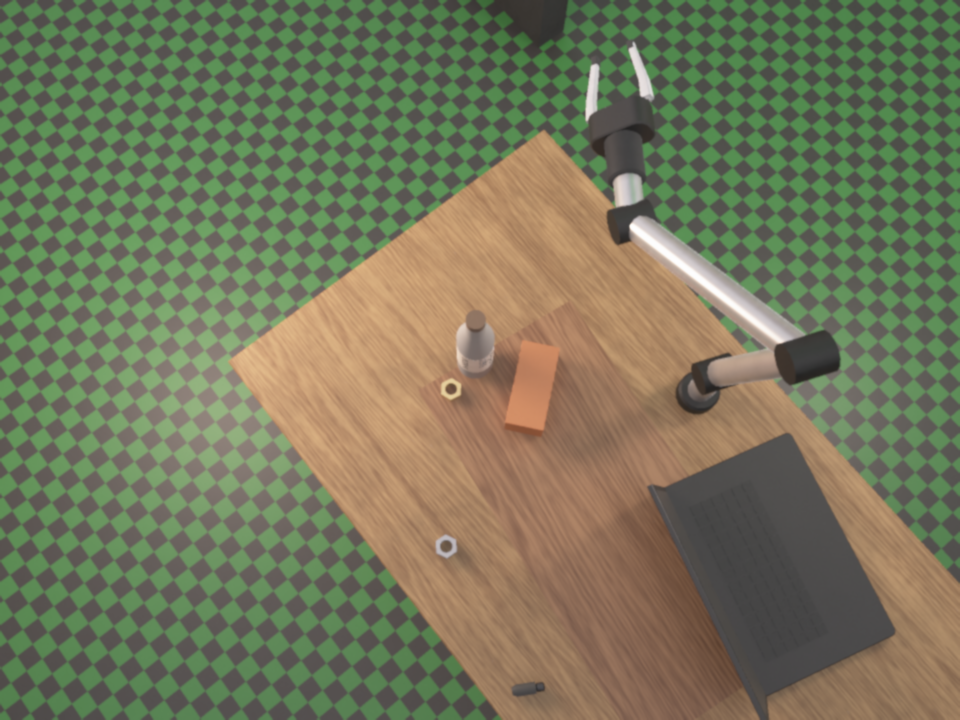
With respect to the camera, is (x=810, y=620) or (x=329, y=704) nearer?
(x=810, y=620)

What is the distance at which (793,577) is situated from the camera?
5.083ft

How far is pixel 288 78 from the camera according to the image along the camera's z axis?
8.453 feet

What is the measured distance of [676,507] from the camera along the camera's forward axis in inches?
62.16

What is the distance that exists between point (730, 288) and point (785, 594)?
579 mm

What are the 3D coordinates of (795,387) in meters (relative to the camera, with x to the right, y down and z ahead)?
(0.765, 0.067, 2.360)

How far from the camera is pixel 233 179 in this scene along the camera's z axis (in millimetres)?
2496

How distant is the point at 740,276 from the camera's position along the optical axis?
7.995ft

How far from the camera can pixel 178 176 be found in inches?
98.31

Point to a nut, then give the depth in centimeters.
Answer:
(446,385), 162.9 centimeters

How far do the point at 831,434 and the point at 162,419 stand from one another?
1.60 m

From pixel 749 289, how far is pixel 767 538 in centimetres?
100.1

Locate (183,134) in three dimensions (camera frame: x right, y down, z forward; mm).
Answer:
(-770, -586, 2529)

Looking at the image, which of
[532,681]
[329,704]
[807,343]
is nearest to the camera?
[807,343]

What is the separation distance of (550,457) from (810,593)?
0.46 metres

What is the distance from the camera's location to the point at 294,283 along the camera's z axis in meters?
2.42

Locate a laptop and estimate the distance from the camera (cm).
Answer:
(772, 567), 155.3 cm

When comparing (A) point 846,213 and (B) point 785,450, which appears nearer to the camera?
(B) point 785,450

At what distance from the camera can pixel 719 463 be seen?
1599mm
